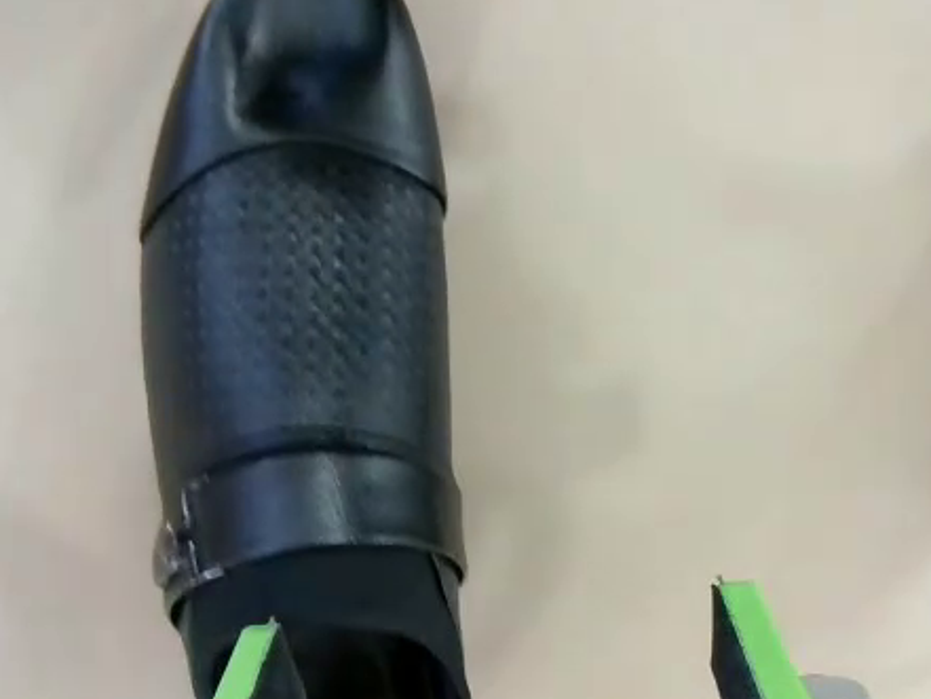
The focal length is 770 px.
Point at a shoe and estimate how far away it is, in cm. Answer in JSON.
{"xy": [296, 298], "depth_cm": 17.2}
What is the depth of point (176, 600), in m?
0.169
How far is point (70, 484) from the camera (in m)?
0.229
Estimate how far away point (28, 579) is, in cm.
23.4
